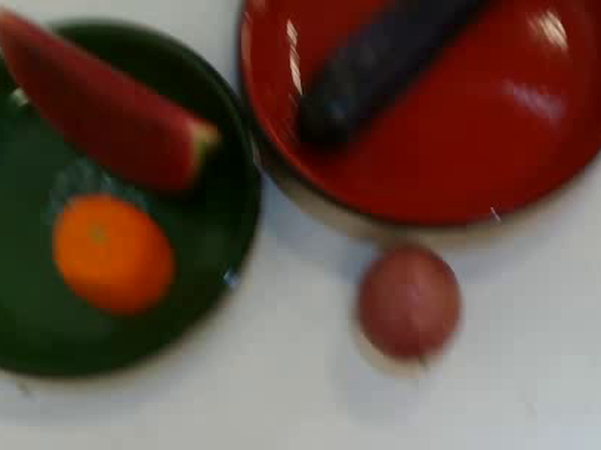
If the red plate located at (x=524, y=98) were slid straight up to the top edge of the photo, would it still be in the right half?
=> Yes.
For a narrow frame that holds only half the photo, right or left, which half should go in so the orange fruit located at (x=113, y=256) is excluded?
=> Right.
